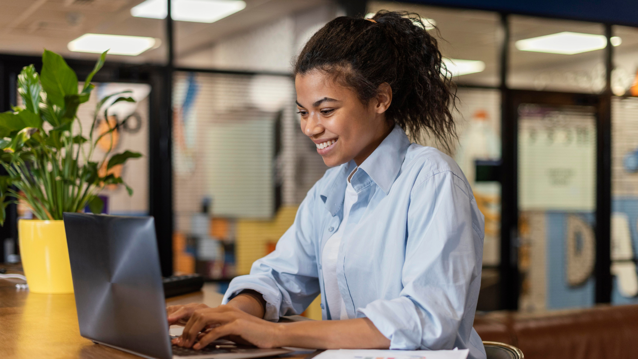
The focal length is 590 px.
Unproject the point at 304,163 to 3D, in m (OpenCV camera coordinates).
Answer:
(-0.10, -0.11, 3.99)

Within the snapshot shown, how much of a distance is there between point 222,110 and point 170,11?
678 mm

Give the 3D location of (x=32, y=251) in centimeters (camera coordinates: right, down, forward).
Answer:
(-83, 21, 172)

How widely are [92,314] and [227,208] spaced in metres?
2.81

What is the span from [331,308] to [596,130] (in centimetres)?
395

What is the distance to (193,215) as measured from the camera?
379cm

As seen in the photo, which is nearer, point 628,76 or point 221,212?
point 221,212

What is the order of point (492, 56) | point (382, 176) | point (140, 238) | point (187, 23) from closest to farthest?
1. point (140, 238)
2. point (382, 176)
3. point (187, 23)
4. point (492, 56)

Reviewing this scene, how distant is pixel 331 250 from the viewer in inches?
54.6

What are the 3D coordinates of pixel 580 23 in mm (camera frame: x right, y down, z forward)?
(1972, -1179, 4469)

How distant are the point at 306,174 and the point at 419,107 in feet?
8.48

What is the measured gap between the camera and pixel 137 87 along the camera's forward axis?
3.67 metres

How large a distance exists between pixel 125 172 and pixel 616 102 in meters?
3.74

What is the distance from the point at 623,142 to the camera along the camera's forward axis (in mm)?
4699

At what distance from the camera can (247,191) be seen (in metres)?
3.88

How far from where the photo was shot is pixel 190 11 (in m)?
3.70

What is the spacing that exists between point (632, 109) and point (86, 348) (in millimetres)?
4757

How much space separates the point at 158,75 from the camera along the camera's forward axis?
3.70m

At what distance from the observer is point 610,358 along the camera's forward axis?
6.91 feet

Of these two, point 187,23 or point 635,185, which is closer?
point 187,23

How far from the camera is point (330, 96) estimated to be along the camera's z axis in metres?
1.32

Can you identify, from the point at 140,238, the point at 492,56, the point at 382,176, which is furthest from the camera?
the point at 492,56

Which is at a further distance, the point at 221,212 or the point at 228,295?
the point at 221,212
